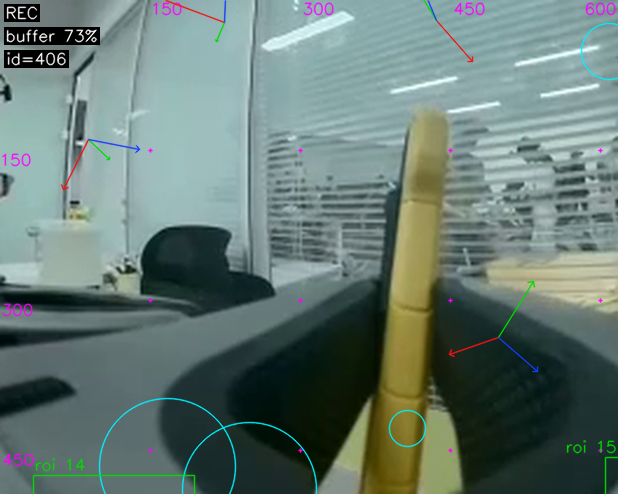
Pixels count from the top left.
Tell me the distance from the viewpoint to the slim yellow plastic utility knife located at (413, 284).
11.3 centimeters.
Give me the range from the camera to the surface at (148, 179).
157.9 centimeters.
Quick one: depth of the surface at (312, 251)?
93.6 centimeters.
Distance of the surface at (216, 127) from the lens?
115.4 centimeters.
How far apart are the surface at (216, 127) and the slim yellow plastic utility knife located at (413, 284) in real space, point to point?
116.6 centimeters.
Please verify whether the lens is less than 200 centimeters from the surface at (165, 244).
Yes.
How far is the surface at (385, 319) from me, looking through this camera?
11.7 centimeters.
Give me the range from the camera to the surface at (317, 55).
81.5 centimeters.
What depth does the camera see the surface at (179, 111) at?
134.2 centimeters.
